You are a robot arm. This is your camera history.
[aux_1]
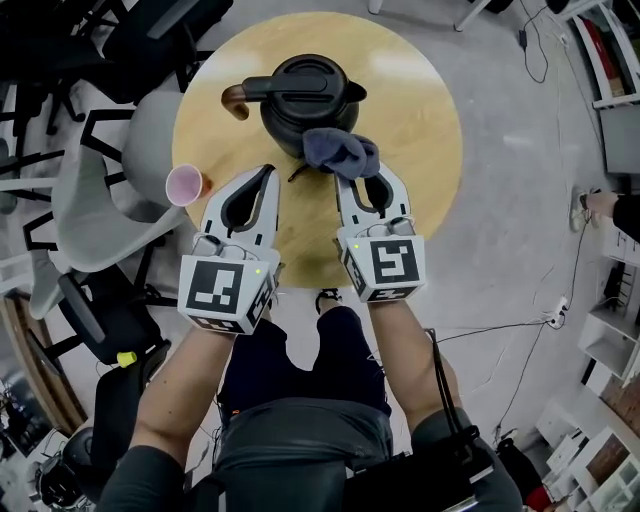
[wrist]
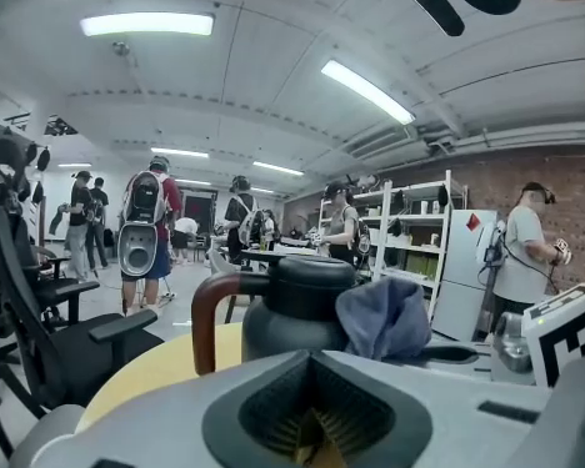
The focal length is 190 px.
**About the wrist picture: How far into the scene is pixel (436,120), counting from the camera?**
~2.15m.

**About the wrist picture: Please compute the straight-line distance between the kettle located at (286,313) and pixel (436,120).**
~3.38m.

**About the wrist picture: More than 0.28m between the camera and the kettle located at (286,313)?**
No.

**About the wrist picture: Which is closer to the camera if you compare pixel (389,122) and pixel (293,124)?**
Pixel (389,122).

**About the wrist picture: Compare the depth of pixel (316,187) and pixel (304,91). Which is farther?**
Pixel (316,187).

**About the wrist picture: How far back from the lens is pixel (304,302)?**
~0.15m.

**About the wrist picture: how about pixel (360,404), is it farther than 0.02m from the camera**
Yes.

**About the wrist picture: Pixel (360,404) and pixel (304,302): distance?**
~0.09m.

